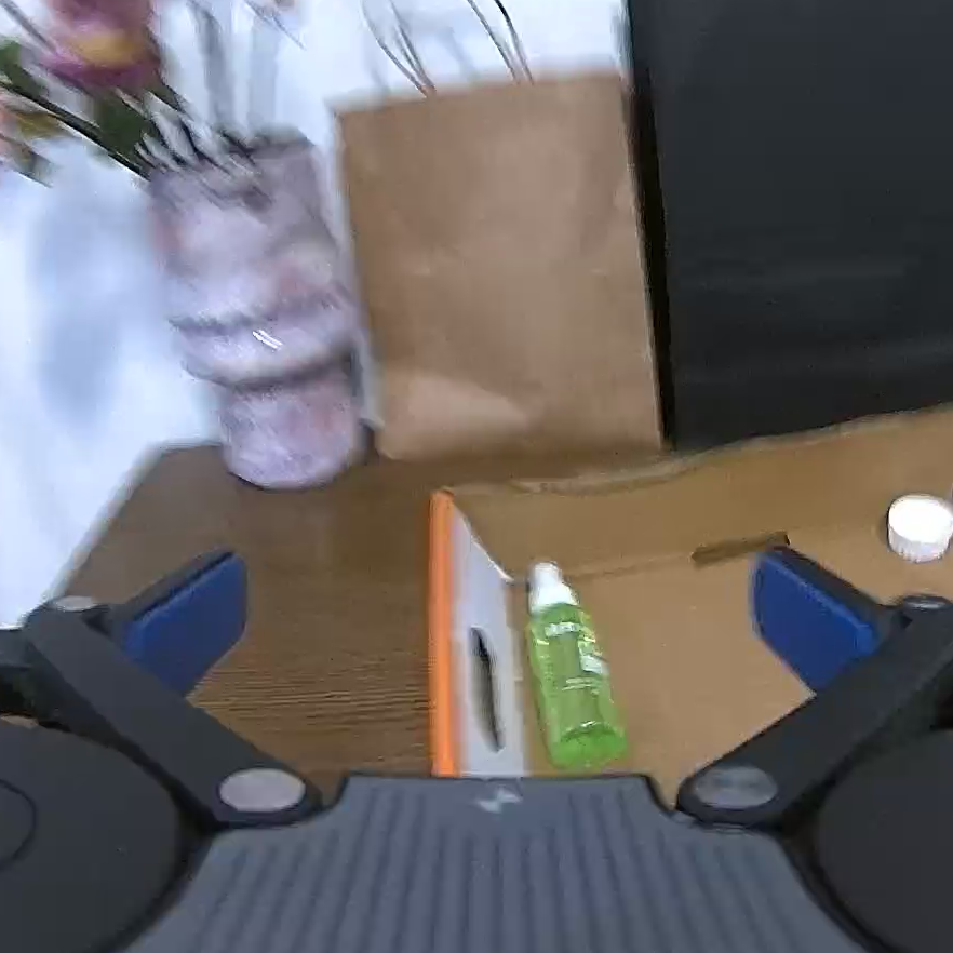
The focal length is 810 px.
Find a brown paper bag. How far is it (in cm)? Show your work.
Pixel: (496, 264)
Edge pixels: (350, 226), (634, 195)
Size in pixels = sqrt((634 - 350)**2 + (226 - 195)**2) = 286 px
Actual size ~ 20.6 cm
Distance = focal length * actual size / size in pixels = 810 * 20.6 / 286 = 58.3 cm
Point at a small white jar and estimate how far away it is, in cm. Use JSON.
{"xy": [920, 525], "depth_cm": 41.0}
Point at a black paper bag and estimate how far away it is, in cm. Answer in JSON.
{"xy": [820, 199], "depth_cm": 49.1}
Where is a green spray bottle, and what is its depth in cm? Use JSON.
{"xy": [572, 674], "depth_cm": 34.1}
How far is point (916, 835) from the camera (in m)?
0.048
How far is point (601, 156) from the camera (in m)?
0.528
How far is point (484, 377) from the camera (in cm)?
58.2
